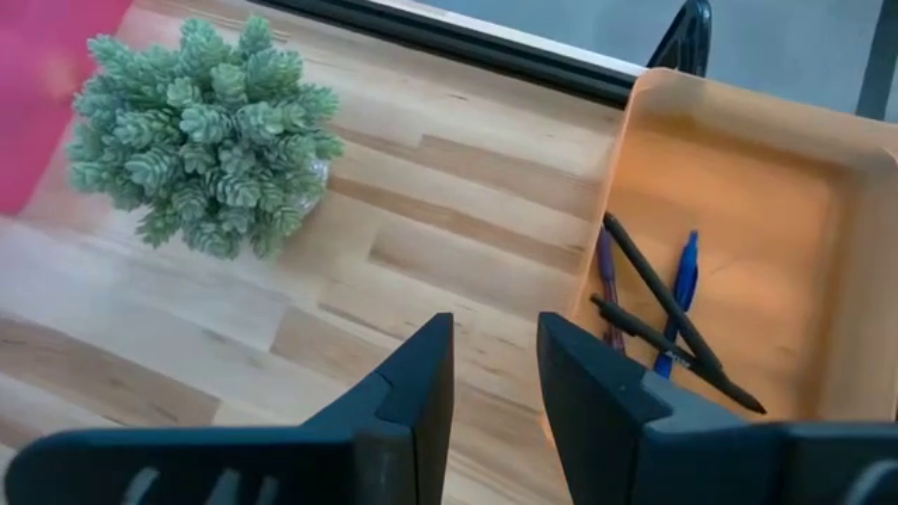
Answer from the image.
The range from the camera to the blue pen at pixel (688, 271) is 33.1 cm.
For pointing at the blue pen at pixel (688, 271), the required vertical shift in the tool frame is down.
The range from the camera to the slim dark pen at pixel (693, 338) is 30.9 cm.
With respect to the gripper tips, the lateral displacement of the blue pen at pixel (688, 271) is 15.6 cm to the right.
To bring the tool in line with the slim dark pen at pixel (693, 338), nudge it right.
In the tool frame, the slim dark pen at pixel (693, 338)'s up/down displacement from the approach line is 10.7 cm down.
